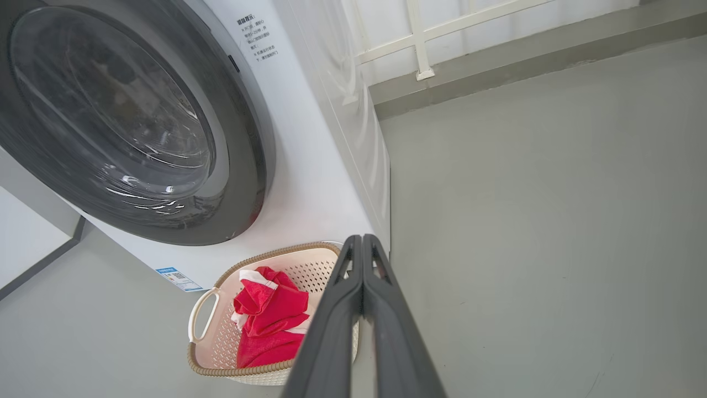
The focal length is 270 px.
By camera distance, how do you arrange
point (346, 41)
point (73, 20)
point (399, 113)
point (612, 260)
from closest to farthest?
point (73, 20) → point (612, 260) → point (346, 41) → point (399, 113)

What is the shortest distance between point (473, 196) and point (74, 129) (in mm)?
780

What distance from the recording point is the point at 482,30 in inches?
40.26

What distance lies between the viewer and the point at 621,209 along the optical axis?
453 mm

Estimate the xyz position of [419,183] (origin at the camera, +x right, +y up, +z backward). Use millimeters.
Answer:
(179, 39, -728)

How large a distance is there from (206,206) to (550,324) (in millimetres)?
570

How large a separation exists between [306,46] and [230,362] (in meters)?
0.54

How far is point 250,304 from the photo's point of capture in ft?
1.54

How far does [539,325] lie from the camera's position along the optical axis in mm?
384

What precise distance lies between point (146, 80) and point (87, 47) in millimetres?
76

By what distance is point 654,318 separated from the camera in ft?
1.09

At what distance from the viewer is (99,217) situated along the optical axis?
511mm

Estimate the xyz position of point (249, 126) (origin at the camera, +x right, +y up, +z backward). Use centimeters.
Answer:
(-13.0, 9.0, -34.0)

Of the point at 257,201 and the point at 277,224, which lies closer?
the point at 257,201

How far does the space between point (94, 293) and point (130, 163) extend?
0.87 m

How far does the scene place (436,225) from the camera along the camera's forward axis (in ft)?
1.97

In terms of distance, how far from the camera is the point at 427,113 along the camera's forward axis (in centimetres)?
98.9

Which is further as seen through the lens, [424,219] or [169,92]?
[424,219]

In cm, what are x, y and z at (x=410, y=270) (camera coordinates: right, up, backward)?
(11.5, -14.5, -54.4)

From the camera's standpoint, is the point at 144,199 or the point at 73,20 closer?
the point at 73,20

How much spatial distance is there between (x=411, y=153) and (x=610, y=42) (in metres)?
0.71

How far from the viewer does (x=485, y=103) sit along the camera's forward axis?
883mm

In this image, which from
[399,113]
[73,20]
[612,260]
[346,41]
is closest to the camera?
[73,20]
